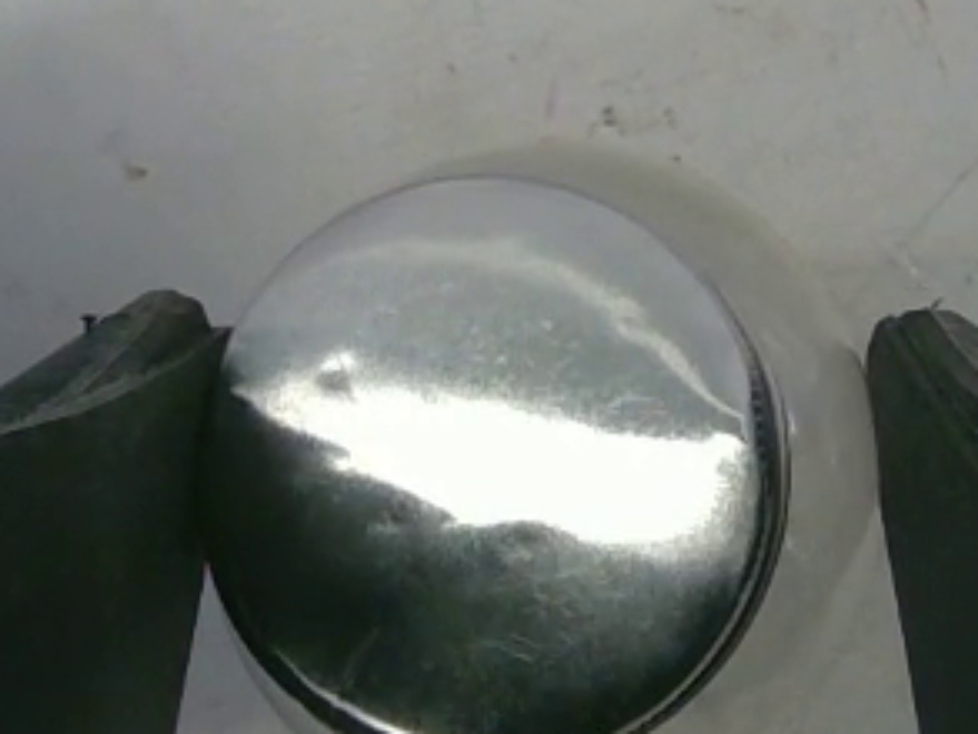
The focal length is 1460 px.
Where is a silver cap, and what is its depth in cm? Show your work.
Position in the image: (495, 448)
Endpoints: (206, 458), (783, 488)
Span in pixels = sqrt((783 - 206)^2 + (488 - 458)^2) = 578 px
True span: about 5.1 cm
Distance from the camera = focal length * true span / span in pixels = 1460 * 5.1 / 578 = 12.9 cm
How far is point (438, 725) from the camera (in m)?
0.121
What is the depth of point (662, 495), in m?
0.122
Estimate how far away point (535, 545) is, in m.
0.122
